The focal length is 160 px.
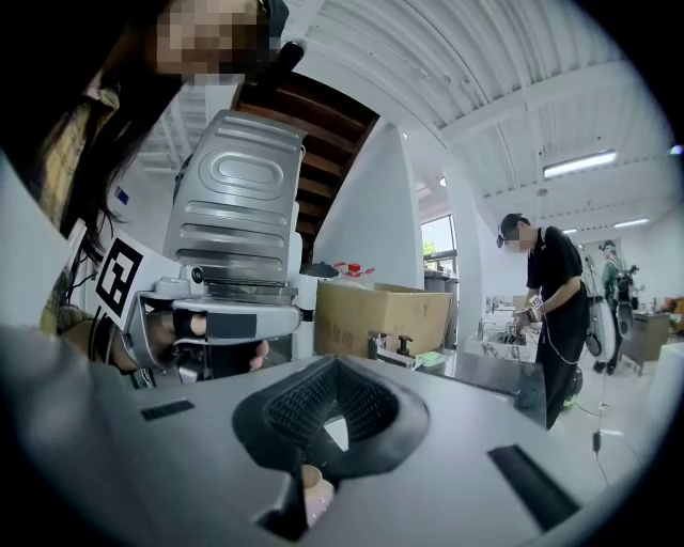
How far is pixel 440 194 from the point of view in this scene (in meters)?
5.173

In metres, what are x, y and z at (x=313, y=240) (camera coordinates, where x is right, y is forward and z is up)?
(-0.365, 2.185, 0.490)

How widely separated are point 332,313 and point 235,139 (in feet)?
3.032

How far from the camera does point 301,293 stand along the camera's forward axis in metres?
1.268

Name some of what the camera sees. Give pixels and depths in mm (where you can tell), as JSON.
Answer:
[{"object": "cardboard box", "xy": [378, 316], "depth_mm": 530}, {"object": "bottle", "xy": [313, 495]}]

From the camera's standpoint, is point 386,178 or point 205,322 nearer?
point 205,322

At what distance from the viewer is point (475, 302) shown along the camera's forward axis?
48.51 inches

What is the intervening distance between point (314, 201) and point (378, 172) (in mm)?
847

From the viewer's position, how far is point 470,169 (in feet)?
5.579

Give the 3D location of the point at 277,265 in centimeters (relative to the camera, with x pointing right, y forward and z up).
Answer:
(-24.6, 60.8, 4.2)

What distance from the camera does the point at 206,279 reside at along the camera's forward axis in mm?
466

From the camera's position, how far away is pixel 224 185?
49.6 cm

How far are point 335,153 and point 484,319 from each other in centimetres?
200.8

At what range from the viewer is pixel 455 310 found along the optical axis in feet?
5.473

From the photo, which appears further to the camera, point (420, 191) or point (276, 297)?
point (420, 191)

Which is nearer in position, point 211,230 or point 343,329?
point 211,230

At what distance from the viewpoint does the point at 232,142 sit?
1.634ft

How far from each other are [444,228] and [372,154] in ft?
19.769
